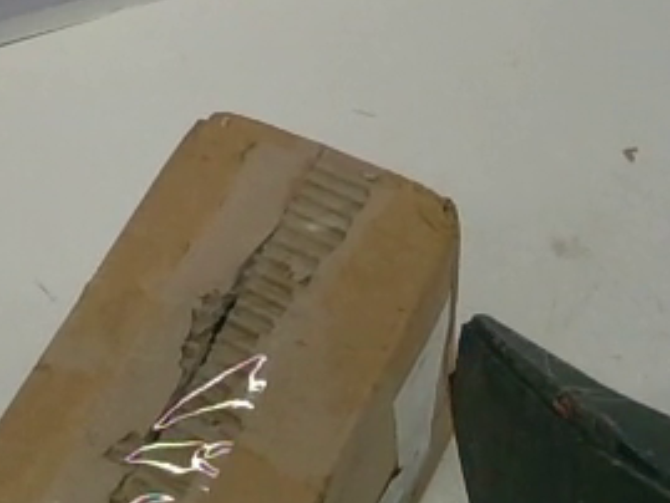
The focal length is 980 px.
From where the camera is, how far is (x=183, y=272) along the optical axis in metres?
0.314

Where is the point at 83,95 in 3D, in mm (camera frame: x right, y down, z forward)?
(-162, -100, 616)

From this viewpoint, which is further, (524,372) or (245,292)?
(245,292)

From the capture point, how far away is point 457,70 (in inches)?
24.27

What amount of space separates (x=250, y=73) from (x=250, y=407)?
1.207ft

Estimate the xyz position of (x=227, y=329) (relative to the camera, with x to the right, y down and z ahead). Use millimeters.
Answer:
(-33, 24, 302)

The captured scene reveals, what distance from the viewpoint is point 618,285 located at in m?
0.549

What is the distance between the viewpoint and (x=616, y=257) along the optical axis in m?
0.557

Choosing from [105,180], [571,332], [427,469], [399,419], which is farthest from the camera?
[105,180]

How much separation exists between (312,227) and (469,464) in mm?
179

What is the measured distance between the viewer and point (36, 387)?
0.982 ft

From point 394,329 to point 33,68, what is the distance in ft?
1.379

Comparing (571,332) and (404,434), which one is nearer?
(404,434)

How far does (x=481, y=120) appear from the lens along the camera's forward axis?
0.599 m

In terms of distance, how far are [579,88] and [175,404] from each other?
398mm

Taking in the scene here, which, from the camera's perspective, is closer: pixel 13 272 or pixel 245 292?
pixel 245 292

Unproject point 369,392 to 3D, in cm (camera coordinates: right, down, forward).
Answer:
(1.0, 4.1, 29.3)

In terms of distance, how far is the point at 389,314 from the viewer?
301 millimetres

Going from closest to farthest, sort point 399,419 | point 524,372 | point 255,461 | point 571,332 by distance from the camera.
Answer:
1. point 524,372
2. point 255,461
3. point 399,419
4. point 571,332

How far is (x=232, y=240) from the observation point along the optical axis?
0.317 m

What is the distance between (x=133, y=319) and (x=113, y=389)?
24 mm

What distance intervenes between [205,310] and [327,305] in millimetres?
38

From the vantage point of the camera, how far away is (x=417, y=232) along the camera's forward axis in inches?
12.33
